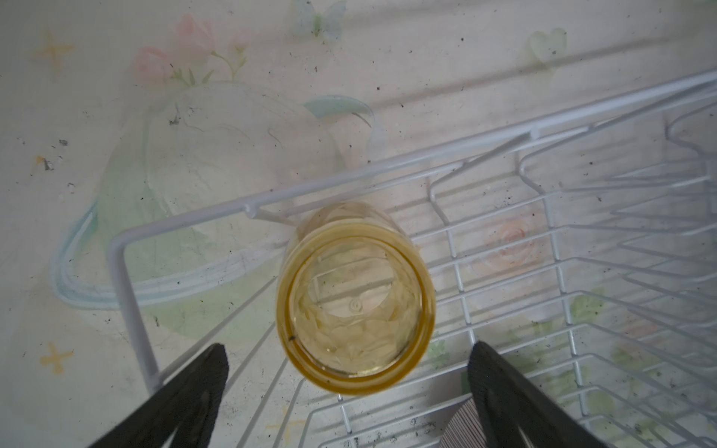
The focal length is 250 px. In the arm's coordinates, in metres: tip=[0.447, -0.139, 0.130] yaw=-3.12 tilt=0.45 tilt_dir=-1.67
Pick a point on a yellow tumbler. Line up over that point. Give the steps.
Yellow tumbler: at (355, 307)
Spot straight below the gripper: (347, 356)
Gap right in the picture ≈ 0.014 m
Gap up in the picture ≈ -0.023 m (measured parallel to the ground, though from here the point appears above the landing spot)
Picture right, in the arm's axes = (cos(yaw), sin(yaw)) = (cos(-3.12), sin(-3.12)) = (-1.000, -0.022)
Picture up, in the arm's axes = (-sin(yaw), cos(yaw)) = (0.022, -1.000)
Move = gap right × picture right + gap up × picture up = 0.014 × (-1.000, -0.022) + (-0.023) × (0.022, -1.000) = (-0.015, 0.023) m
Target = tip + move = (0.447, -0.139) + (-0.015, 0.023) = (0.432, -0.116) m
Length of the move = √((-0.015)² + 0.023²) = 0.027 m
Already lined up (within 0.02 m)? 0.027 ≥ 0.02, so no
